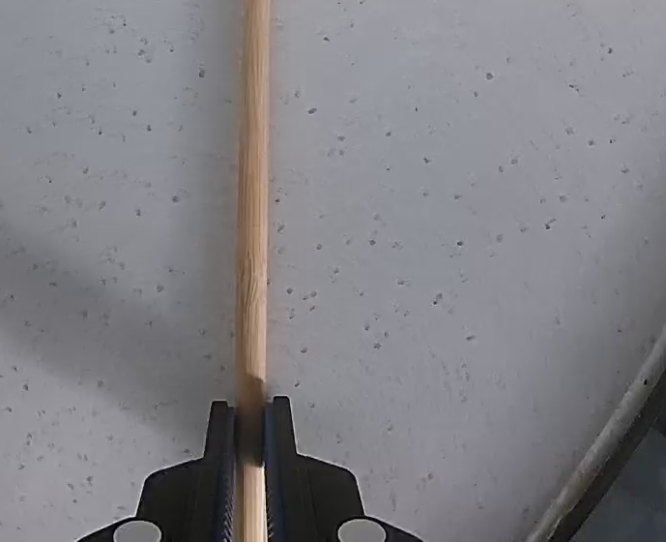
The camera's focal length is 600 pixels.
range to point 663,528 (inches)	5.5
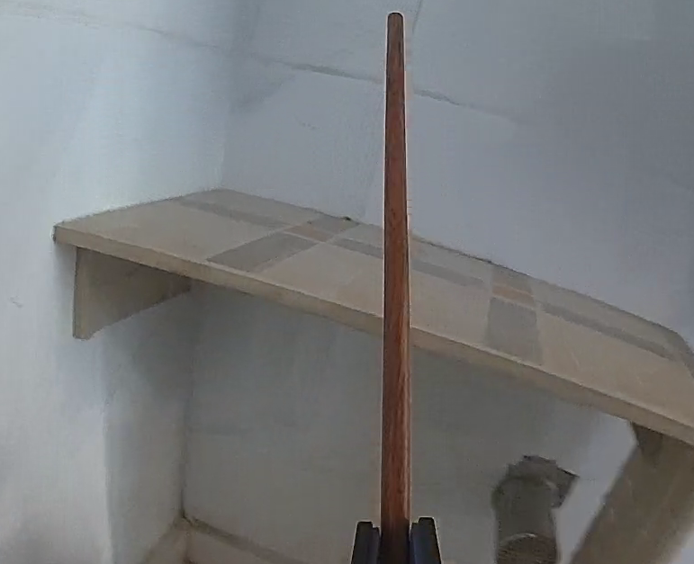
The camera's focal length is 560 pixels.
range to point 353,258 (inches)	9.5
